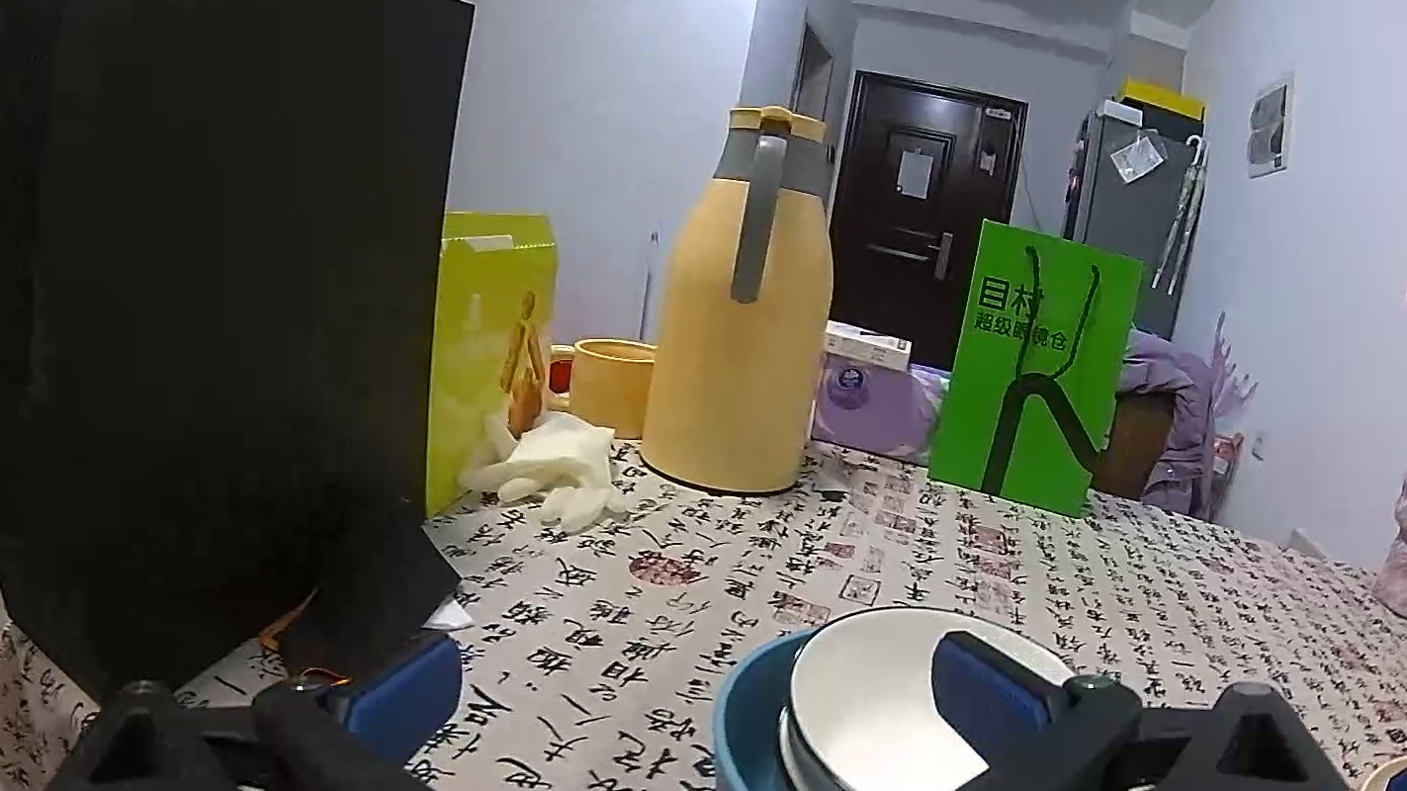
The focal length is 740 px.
Prompt: Tell me which of the blue bowl and the yellow thermos jug sits nearer to the lens. Tell me briefly.
Response: It looks like the blue bowl is nearer.

Prompt: What's the actual width across the yellow thermos jug? Roughly is fine. Tell me briefly.
Response: 14 cm or so.

Prompt: Find the depth of the yellow mug. Roughly is fine. Tell me briefly.
Response: Approximately 69 cm.

